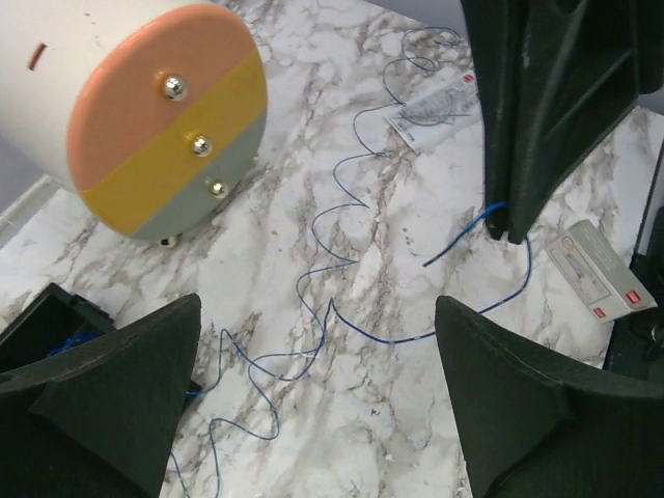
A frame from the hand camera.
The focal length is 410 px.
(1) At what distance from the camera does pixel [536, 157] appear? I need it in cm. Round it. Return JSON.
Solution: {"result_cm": 14}
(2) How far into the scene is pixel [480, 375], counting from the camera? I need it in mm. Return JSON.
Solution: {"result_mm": 103}
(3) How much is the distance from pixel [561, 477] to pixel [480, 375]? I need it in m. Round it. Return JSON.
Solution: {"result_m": 0.04}
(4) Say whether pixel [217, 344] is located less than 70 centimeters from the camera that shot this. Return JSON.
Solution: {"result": true}
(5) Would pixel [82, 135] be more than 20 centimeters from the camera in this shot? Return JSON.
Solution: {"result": true}
